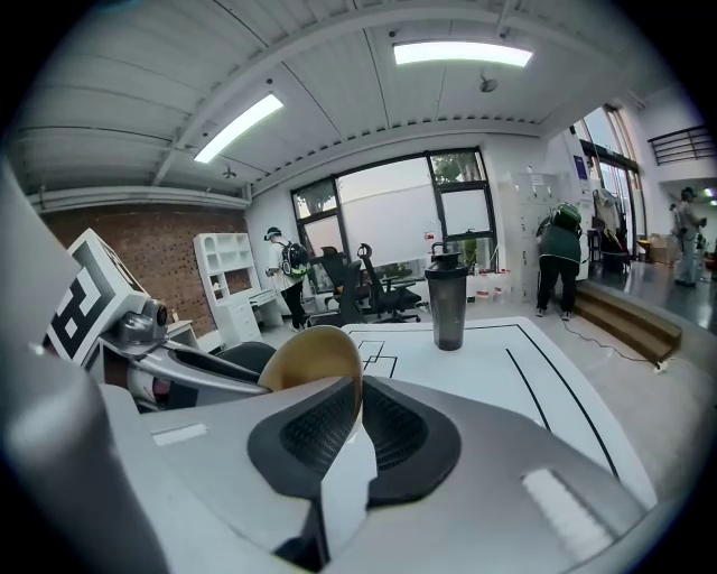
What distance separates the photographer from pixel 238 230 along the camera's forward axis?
290.3 cm

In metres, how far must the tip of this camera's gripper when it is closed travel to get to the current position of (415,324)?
0.45

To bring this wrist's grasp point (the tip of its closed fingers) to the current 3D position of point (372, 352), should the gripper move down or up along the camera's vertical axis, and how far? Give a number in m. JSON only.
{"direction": "down", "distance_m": 0.104}

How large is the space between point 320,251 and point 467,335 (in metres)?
3.14

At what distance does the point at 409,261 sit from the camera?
2.88 m

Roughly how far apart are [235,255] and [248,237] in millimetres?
520

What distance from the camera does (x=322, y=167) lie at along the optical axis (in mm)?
2469

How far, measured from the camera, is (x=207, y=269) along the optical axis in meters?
2.08

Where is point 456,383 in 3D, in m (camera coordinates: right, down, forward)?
(0.178, 0.167, 0.255)

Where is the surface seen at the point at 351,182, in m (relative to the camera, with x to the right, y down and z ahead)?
(-0.107, -1.948, 2.733)

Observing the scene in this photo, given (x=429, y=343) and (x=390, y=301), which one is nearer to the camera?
(x=429, y=343)

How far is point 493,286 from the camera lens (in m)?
2.08

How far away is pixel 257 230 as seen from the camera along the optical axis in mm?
3078

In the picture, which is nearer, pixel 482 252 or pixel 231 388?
pixel 231 388

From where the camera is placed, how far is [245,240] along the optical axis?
9.312ft

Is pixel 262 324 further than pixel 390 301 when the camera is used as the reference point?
Yes

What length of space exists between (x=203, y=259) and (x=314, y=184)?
7.607ft

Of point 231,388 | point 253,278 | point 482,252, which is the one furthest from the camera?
point 253,278

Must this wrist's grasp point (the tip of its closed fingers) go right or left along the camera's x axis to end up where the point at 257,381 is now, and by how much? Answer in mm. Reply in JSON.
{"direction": "left", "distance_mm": 93}

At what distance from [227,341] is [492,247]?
469.6 centimetres

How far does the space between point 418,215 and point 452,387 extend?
288.4 cm

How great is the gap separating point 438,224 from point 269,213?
299.9cm

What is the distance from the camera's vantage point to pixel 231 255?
8.432 ft

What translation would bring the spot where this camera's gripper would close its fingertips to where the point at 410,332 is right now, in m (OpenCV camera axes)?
(0.161, 0.068, 0.363)

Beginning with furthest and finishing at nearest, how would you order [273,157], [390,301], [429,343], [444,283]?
[273,157] → [390,301] → [429,343] → [444,283]

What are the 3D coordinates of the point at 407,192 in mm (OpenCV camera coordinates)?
(842, -1657, 2554)

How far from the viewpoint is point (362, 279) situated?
2839mm
